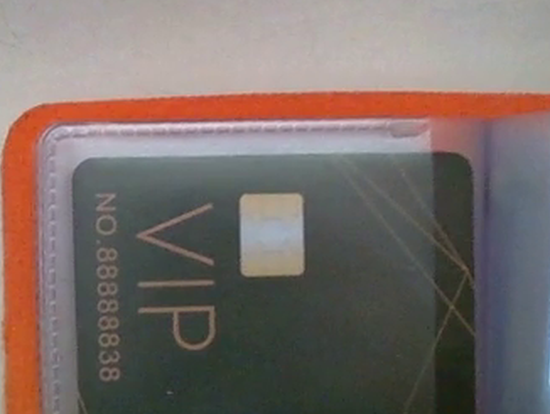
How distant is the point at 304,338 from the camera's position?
3.76 inches

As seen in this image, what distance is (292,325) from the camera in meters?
0.095

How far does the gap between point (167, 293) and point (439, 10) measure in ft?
0.195

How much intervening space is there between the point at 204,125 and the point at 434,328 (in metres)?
0.044

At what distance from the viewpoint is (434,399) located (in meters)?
0.096

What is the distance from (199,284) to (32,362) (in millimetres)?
28

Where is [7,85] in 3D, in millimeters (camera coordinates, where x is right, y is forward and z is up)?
(-39, 96, 18)

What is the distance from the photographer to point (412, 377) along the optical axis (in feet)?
0.319

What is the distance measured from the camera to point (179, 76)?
0.326 feet

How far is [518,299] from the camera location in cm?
9.4

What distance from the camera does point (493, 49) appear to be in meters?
0.105

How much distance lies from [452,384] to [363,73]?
4.8 cm

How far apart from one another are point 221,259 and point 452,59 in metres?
0.047

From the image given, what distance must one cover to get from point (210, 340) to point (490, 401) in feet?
0.133

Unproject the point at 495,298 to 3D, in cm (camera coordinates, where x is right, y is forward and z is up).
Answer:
(3.1, 9.4, -1.3)

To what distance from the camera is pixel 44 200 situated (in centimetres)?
9.6

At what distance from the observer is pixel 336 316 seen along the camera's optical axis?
9.6 centimetres

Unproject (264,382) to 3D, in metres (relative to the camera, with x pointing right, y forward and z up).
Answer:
(-0.002, 0.095, -0.025)
